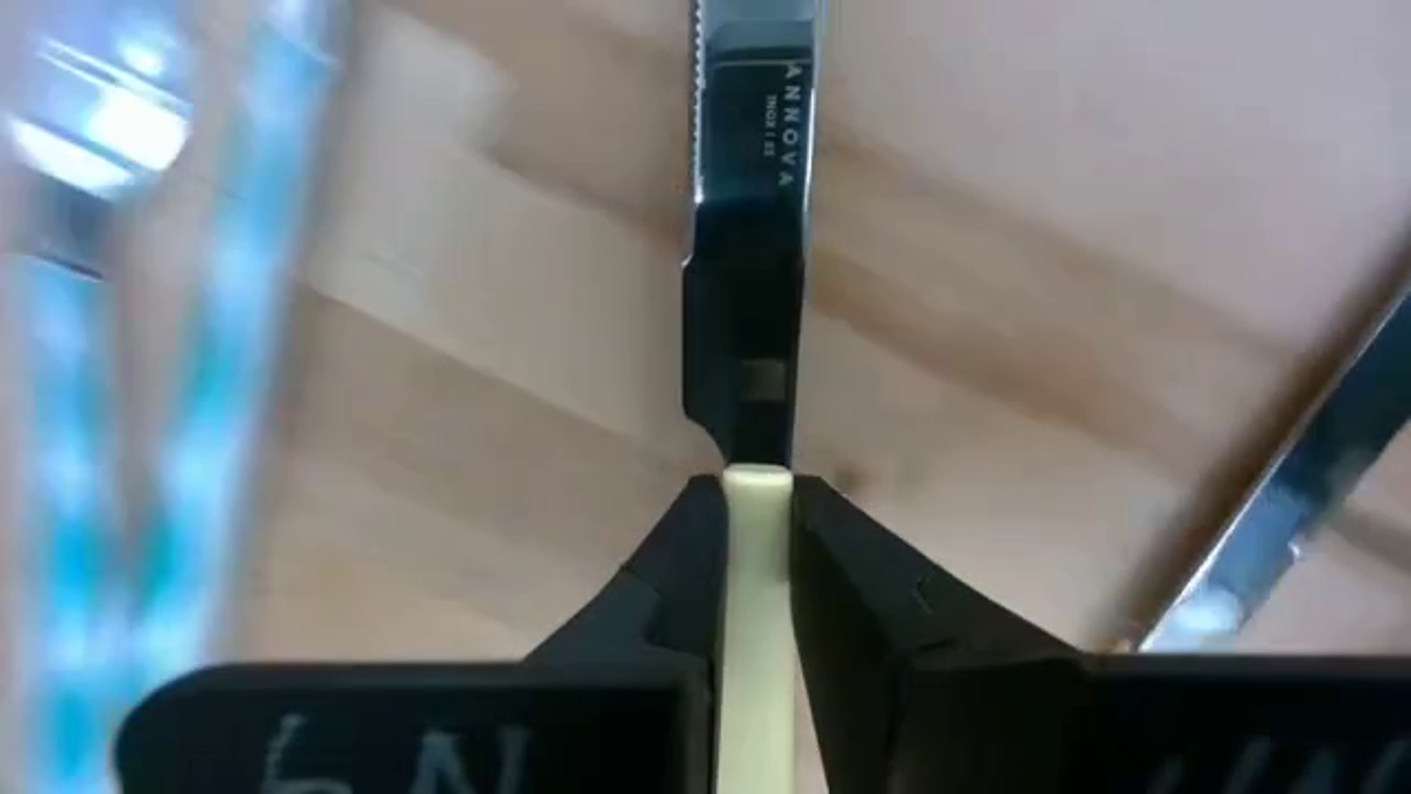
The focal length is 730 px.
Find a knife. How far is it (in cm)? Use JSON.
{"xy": [757, 36], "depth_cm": 8.7}
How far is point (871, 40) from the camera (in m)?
0.105
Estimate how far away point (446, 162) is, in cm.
11.7
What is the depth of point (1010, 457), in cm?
12.2
